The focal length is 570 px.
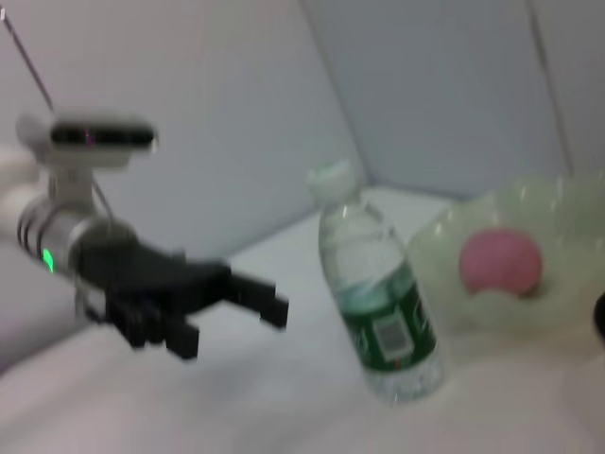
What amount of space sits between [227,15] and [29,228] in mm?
499

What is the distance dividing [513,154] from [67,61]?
55.4cm

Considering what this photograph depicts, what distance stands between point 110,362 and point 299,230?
1.057ft

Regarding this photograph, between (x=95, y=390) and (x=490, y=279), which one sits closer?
(x=490, y=279)

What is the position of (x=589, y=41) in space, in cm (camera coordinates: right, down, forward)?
(22.9, -15.3, 47.2)

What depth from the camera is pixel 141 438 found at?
1.598ft

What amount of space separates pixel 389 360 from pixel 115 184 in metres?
0.527

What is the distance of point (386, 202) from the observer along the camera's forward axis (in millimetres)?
819

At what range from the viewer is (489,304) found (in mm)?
404

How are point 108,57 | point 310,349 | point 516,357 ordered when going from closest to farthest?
point 516,357
point 310,349
point 108,57

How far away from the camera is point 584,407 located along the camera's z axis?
1.143 feet

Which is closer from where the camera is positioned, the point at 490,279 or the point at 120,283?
the point at 120,283

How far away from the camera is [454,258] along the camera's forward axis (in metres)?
0.522

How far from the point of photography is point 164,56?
779mm

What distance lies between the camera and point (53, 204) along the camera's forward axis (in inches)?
16.26

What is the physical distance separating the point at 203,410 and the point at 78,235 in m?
0.192

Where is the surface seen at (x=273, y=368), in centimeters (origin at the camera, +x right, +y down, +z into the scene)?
(-3.1, 12.5, 51.4)

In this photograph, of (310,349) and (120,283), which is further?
(310,349)

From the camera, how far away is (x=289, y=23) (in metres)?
0.840

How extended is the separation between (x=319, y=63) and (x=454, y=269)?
1.540 ft

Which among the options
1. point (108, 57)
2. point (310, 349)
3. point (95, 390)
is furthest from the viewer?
point (108, 57)

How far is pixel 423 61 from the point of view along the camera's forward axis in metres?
0.667

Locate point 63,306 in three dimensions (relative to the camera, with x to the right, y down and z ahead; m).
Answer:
(-0.331, 0.106, 0.781)
